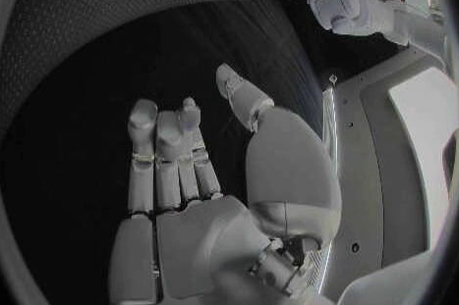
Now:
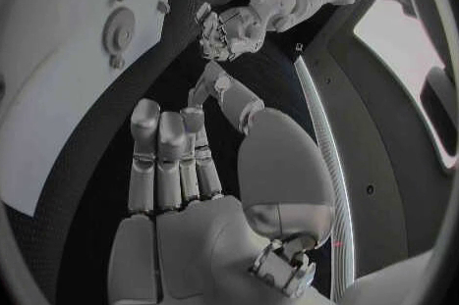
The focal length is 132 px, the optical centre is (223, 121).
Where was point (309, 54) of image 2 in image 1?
[340, 91]
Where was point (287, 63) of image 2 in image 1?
[317, 88]
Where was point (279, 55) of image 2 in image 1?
[312, 76]
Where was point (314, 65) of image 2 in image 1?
[341, 103]
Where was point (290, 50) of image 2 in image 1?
[324, 77]
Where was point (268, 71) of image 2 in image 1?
[299, 82]
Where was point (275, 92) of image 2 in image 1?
[299, 104]
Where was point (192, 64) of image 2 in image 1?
[232, 29]
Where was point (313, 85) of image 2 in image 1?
[334, 121]
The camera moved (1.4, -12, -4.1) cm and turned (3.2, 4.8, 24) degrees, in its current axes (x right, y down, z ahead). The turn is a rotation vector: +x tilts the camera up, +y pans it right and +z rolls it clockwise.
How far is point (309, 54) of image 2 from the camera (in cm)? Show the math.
Match in image 1: (340, 91)
Lens distortion: too large to triangulate
Depth by eye ≈ 221.6 cm
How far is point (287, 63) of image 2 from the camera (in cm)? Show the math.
Match in image 1: (317, 88)
Lens distortion: too large to triangulate
Depth by eye ≈ 238.4 cm
